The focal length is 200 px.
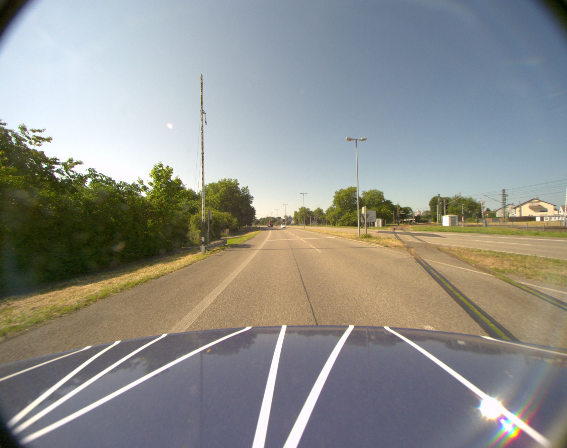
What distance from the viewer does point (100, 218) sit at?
1021 centimetres

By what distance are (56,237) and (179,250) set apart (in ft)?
33.9

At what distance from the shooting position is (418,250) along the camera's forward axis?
38.1ft

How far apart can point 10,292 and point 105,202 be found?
5.47 metres

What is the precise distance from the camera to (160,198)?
1708cm

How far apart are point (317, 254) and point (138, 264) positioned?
34.4ft

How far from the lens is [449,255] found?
9451 mm

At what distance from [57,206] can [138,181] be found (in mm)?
8895

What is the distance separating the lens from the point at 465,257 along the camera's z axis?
892 cm

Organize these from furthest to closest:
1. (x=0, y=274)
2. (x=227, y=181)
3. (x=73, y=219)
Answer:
(x=227, y=181), (x=73, y=219), (x=0, y=274)

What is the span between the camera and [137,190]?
1419cm

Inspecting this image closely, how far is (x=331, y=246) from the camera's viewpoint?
46.3ft

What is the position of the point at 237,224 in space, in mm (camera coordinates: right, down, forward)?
(-12018, -508, 50423)

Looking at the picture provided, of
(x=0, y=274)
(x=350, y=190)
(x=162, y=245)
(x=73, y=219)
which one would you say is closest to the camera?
(x=0, y=274)

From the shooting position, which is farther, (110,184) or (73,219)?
(110,184)

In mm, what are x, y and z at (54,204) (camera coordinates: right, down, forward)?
(-9380, -883, 8118)

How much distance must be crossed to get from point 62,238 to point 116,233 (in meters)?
2.74

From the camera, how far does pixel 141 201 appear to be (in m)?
14.8

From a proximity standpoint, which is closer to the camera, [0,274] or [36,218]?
[0,274]

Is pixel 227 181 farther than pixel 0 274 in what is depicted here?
Yes

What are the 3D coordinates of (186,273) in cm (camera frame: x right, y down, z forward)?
(-369, 176, 746)

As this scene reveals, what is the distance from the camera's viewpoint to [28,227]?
25.0 ft

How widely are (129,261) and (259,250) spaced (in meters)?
7.89
